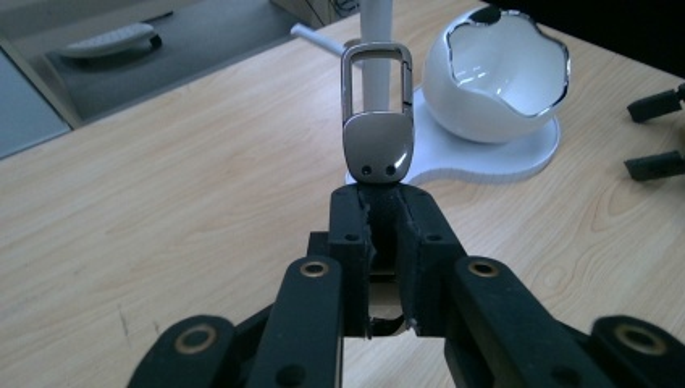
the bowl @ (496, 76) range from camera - 15.1 in.
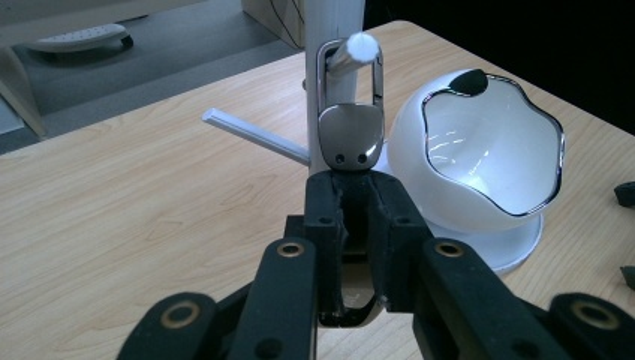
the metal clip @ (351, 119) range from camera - 4.2 in.
